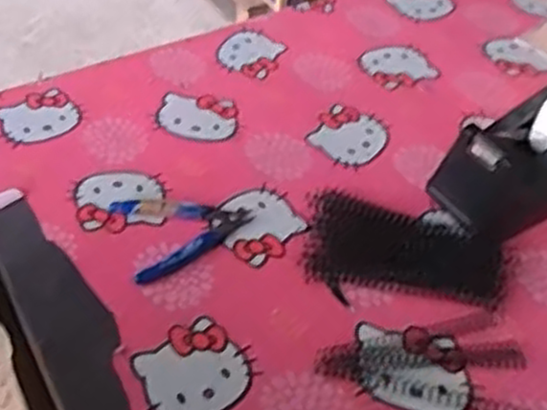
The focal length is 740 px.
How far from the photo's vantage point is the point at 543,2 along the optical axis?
1011mm

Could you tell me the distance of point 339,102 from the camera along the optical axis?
80.9 cm

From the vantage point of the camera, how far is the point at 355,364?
591mm

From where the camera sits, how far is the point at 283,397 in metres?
0.566

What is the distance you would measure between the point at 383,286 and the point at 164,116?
279 millimetres

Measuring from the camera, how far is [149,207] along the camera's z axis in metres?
0.661

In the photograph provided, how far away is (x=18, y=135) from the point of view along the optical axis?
0.710 m

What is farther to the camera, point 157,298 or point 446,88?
point 446,88

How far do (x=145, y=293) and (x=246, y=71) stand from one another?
0.327 meters

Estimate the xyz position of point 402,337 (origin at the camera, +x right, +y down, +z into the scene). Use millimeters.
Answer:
(96, 99, 615)

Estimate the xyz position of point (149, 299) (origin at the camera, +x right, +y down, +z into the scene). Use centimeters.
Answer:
(-10.0, 7.4, 60.1)

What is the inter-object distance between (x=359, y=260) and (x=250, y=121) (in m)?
0.198

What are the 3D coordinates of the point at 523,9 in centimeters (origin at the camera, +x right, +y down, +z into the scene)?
(32.2, -25.7, 99.2)

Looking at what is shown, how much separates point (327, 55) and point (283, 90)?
84mm

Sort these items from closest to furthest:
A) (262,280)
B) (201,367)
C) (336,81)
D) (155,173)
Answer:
(201,367), (262,280), (155,173), (336,81)

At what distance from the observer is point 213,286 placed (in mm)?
621

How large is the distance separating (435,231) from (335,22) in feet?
1.106

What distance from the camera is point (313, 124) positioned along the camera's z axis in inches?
30.75

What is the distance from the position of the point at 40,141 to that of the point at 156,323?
241 millimetres

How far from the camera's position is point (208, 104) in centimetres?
77.9

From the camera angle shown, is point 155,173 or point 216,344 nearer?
point 216,344

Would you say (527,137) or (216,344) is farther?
(527,137)

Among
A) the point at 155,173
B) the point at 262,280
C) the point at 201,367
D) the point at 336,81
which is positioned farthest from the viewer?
the point at 336,81
